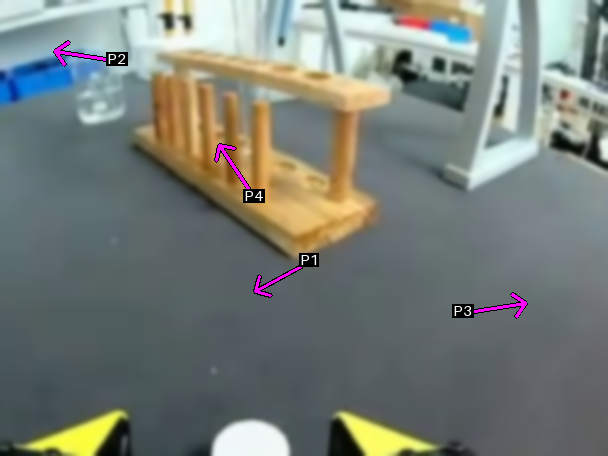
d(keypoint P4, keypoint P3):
24.8cm
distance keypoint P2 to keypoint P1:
237.0cm
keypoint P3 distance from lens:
20.4cm
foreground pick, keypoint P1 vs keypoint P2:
Keypoint P1
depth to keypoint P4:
32.8cm
